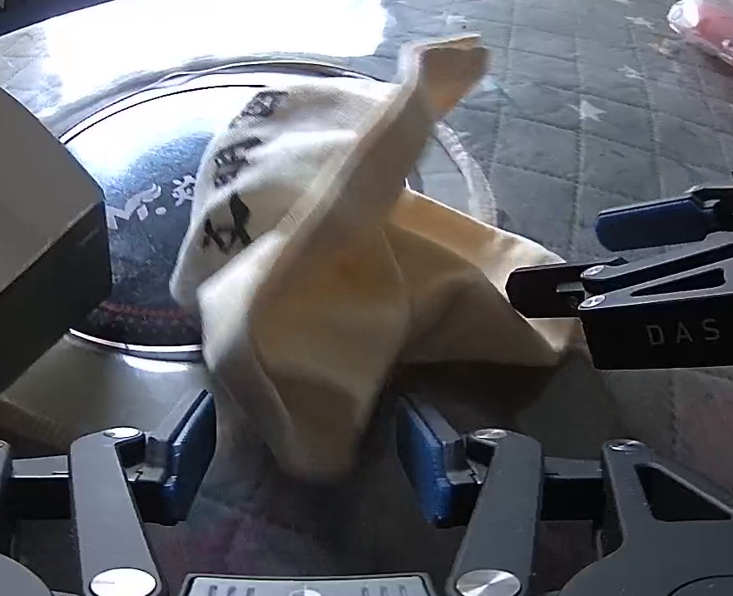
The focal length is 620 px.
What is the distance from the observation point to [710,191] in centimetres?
21.5

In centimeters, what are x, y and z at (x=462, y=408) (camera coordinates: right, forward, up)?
(3.7, 23.7, -4.3)

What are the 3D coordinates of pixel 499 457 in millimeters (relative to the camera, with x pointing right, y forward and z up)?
(21, 95, -25)

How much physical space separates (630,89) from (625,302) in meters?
0.336

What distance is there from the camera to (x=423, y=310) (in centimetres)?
22.6

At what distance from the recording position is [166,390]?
0.787 feet

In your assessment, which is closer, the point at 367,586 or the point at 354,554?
the point at 367,586

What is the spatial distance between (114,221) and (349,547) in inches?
8.33

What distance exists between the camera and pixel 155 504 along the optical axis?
0.096 m

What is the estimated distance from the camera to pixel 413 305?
22.4 centimetres

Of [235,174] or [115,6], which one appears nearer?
[235,174]

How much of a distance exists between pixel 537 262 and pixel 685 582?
0.674 ft

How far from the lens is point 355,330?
177mm

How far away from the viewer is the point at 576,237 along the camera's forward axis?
30.4 cm

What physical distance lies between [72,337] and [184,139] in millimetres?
159

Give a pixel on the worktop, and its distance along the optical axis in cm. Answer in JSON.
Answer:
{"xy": [641, 61], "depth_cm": 44.8}

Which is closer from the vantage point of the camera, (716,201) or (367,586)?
(367,586)

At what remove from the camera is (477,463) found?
4.02 inches
